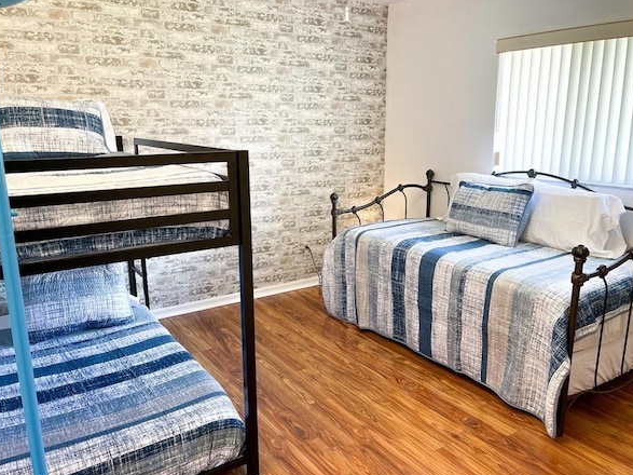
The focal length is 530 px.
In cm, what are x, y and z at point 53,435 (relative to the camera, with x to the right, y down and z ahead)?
(-84, 63, 169)

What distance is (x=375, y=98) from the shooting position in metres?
4.22

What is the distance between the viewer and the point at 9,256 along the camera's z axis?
3.01ft

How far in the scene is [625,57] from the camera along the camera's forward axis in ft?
9.03

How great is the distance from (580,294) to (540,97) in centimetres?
147

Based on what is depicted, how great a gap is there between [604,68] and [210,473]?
9.10ft

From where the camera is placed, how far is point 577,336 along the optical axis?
221 centimetres

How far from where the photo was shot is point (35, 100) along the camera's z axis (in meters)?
2.56

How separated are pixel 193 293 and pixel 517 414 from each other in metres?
2.21

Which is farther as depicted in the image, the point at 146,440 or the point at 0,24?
the point at 0,24

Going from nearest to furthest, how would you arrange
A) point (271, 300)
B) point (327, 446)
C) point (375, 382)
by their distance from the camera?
point (327, 446) < point (375, 382) < point (271, 300)

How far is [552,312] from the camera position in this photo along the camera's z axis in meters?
2.20

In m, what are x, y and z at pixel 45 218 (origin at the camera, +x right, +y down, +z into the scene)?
(-0.77, -0.05, 1.51)

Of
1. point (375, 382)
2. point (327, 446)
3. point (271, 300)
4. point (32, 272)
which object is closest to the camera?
point (32, 272)

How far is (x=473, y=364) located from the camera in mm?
2630

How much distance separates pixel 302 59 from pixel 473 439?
276 centimetres

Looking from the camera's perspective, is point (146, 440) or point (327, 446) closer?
point (146, 440)

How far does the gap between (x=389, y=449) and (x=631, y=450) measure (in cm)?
97

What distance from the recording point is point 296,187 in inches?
156

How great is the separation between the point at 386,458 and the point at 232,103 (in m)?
2.45

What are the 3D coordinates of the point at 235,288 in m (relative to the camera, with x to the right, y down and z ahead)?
(-0.59, 0.37, 3.84)

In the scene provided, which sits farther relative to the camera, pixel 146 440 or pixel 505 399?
pixel 505 399

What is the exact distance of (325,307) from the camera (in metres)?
3.70
